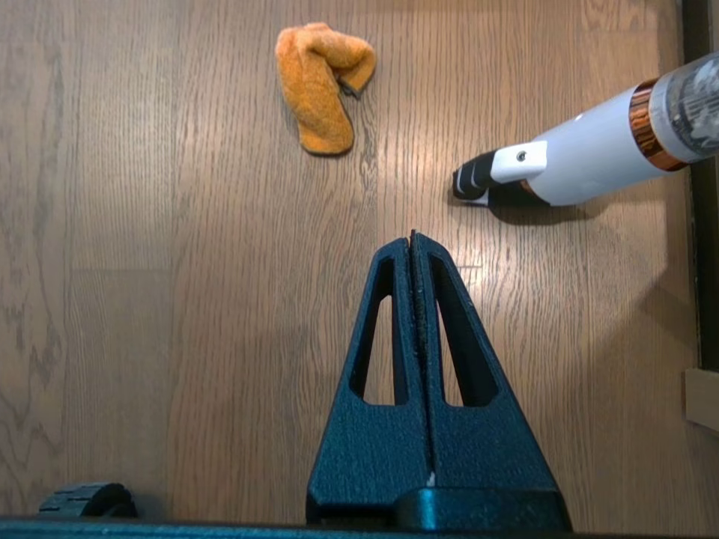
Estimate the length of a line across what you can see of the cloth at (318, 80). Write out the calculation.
Real span ≈ 13.2 cm
Edges: (300, 142), (333, 30)
Apparent span = √((333 − 300)² + (142 − 30)²) = 117 px
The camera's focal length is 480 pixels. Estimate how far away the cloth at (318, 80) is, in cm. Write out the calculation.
Depth = focal length × real span / apparent span = 480 × 13.2 / 117 = 54.2 cm
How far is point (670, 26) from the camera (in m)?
0.61
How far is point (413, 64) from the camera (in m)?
0.61
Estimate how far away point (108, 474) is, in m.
0.57
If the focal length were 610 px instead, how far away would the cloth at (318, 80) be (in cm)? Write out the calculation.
Depth = focal length × real span / apparent span = 610 × 13.2 / 117 = 68.8 cm
